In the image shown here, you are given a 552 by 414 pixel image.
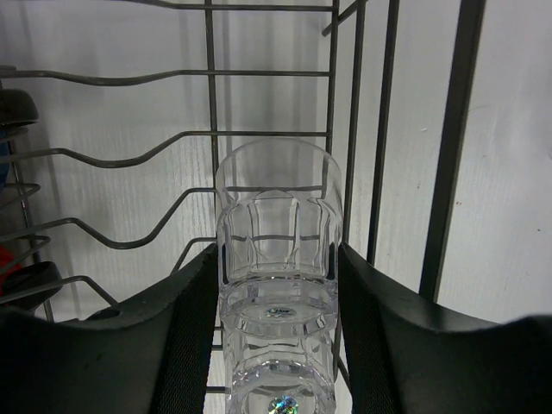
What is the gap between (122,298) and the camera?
0.756 ft

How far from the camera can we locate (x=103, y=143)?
20.0 cm

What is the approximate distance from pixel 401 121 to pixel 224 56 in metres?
0.109

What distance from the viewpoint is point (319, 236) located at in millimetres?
138

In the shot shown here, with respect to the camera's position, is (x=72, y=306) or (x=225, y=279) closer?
(x=225, y=279)

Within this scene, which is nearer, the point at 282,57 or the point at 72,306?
the point at 282,57

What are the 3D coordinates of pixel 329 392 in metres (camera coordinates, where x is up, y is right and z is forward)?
(-0.078, 0.021, 0.142)

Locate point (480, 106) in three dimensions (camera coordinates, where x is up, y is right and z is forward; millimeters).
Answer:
(61, 119, 199)

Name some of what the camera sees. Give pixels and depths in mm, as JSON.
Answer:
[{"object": "dish rack", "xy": [448, 172], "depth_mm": 97}]

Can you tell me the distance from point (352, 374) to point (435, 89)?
0.165m

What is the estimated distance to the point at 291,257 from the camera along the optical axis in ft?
0.445

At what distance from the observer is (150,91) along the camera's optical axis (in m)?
0.192

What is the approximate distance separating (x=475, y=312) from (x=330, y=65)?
19.7cm

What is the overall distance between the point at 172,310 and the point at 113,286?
0.169m

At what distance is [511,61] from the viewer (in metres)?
0.192

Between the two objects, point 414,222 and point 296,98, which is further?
point 414,222

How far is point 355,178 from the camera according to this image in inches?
8.28

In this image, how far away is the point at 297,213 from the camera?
13.6 cm
